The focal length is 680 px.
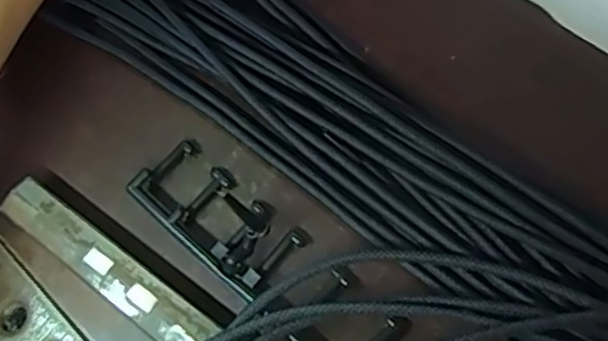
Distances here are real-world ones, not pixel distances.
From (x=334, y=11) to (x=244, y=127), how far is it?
7.5cm

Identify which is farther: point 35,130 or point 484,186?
point 35,130

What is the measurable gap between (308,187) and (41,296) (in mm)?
114

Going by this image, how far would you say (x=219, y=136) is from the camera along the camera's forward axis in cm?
28.7

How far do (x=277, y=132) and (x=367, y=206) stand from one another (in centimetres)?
4.8

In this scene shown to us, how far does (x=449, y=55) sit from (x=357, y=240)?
0.092 m

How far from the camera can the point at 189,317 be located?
0.241 meters

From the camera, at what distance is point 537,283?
0.799 feet

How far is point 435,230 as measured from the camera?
26.3 cm

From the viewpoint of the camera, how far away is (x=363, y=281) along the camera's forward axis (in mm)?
263

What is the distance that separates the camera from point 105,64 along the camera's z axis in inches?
11.91

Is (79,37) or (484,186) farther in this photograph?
(79,37)

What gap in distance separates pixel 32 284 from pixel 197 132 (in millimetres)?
90

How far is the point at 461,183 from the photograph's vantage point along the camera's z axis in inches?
10.29

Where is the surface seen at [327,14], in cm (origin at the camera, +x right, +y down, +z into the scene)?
(1.1, -7.3, 31.4)

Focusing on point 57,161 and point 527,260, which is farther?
point 57,161

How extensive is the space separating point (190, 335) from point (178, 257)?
0.042 m

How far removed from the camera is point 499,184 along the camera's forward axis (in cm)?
26.2

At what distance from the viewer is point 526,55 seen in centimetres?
30.0

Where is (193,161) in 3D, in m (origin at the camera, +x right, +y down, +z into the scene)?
(-0.047, -0.004, 0.285)

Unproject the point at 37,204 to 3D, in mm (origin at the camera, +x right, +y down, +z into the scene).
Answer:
(-104, 13, 259)
